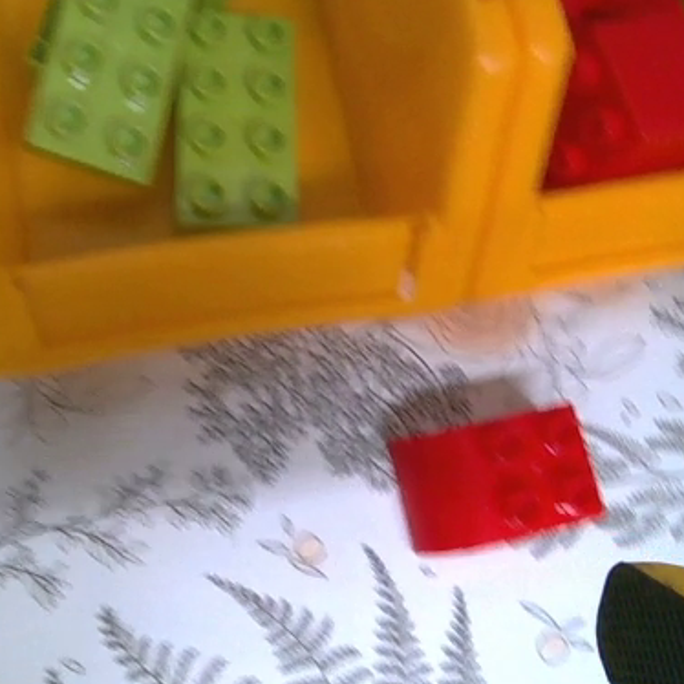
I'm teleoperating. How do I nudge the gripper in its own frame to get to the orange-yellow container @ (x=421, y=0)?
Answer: 3.9cm to the right; 7.1cm up; 10.6cm forward.
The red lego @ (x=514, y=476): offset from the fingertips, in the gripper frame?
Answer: 7.0cm to the right; 4.0cm down; 8.1cm forward.
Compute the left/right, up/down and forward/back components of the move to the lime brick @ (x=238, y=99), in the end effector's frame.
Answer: 0.2cm to the left; 4.6cm up; 13.2cm forward.
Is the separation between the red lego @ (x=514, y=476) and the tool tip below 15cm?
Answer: Yes.
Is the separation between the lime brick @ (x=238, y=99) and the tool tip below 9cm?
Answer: No.
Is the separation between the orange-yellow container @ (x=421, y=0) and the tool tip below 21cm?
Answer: Yes.
